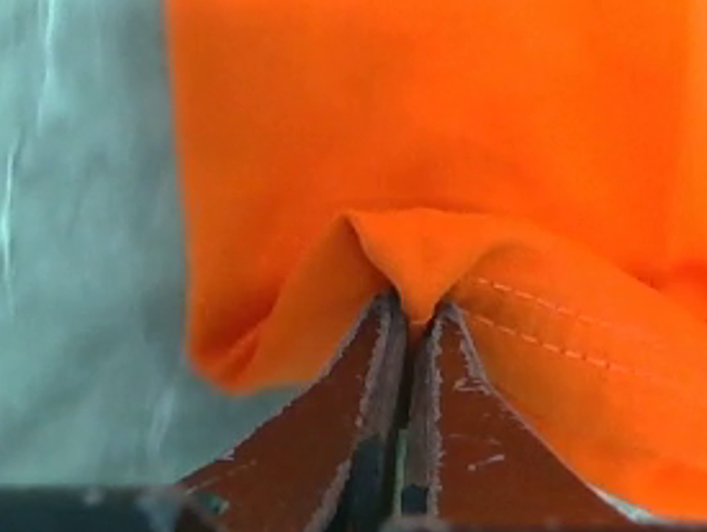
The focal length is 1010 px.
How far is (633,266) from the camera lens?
0.192 m

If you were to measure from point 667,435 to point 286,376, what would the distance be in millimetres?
64

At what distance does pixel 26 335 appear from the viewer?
0.162 meters

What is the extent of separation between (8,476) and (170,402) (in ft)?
0.089

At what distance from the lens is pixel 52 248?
0.527 feet

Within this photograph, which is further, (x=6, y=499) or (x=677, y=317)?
(x=677, y=317)

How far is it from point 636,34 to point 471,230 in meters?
0.057

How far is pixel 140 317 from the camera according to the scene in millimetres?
169

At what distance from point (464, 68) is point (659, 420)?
69mm

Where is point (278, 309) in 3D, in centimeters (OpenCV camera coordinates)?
(-1.1, 0.7, 16.2)

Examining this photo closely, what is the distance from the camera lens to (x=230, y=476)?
8.5 centimetres

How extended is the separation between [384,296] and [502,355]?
0.073ft

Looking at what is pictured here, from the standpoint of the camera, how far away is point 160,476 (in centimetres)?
17.8

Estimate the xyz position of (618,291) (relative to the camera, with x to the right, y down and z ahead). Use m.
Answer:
(0.044, 0.004, 0.165)

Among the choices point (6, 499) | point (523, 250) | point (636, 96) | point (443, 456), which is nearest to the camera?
point (6, 499)

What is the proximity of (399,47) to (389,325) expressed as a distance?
6.0cm

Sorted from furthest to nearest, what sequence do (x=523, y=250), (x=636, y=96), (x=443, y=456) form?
(x=636, y=96) > (x=523, y=250) > (x=443, y=456)

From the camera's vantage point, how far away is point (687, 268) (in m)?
0.195

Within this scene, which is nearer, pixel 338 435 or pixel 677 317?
pixel 338 435

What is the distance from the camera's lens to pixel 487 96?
0.581 ft

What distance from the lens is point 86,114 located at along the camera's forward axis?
15.7 cm

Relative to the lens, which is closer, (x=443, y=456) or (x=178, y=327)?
(x=443, y=456)

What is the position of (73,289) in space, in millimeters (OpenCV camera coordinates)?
(-43, 3, 163)
